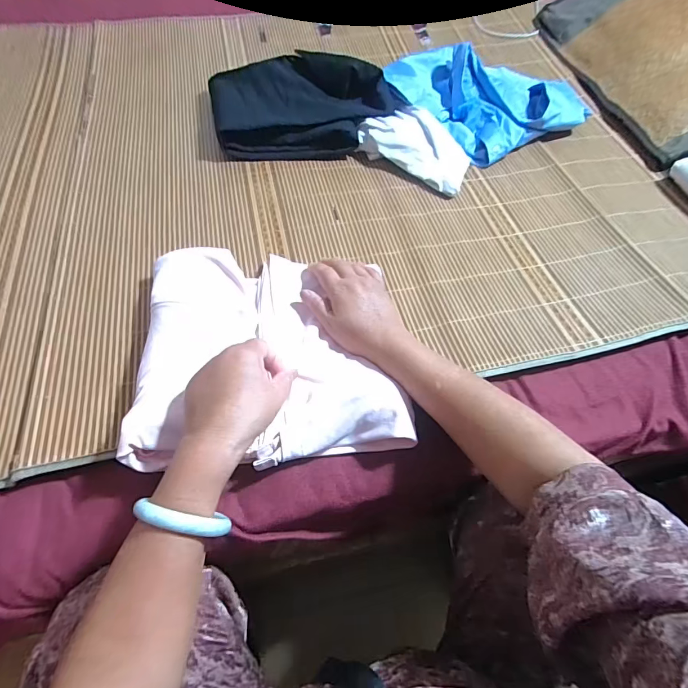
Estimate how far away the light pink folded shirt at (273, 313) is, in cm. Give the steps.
Edges: (118, 439), (417, 437)
Real size ~ 34.0 cm
Size in the image = sqrt((417 - 118)**2 + (439 - 437)**2) = 299 px
Focal length ~ 410 px
Depth = focal length * real size / size in the image = 410 * 34.0 / 299 = 46.6 cm
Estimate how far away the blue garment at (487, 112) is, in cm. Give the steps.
Edges: (384, 68), (590, 115)
Real size ~ 41.0 cm
Size in the image = sqrt((590 - 384)**2 + (115 - 68)**2) = 211 px
Depth = focal length * real size / size in the image = 410 * 41.0 / 211 = 79.7 cm
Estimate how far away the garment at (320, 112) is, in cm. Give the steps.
Edges: (211, 109), (409, 103)
Real size ~ 35.1 cm
Size in the image = sqrt((409 - 211)**2 + (109 - 103)**2) = 198 px
Depth = focal length * real size / size in the image = 410 * 35.1 / 198 = 72.7 cm
